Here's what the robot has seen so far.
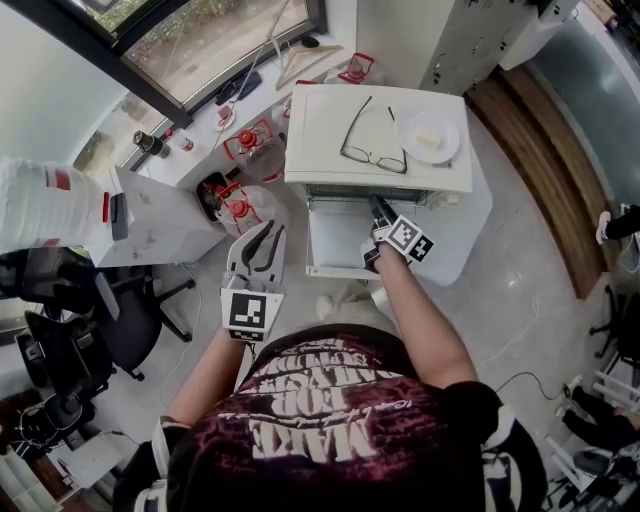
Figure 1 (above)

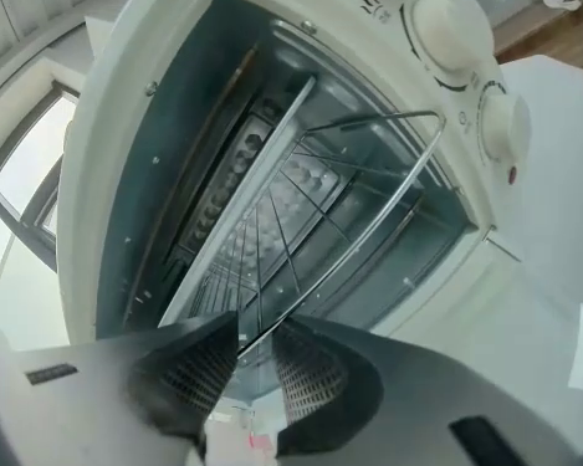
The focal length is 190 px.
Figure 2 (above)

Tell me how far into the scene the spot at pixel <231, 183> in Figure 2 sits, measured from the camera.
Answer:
approx. 298 mm
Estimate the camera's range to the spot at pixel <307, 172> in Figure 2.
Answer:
approx. 323 mm
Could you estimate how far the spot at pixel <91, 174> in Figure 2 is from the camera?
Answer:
approx. 52 mm
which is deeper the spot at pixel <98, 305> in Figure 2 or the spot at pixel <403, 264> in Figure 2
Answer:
the spot at pixel <403, 264> in Figure 2
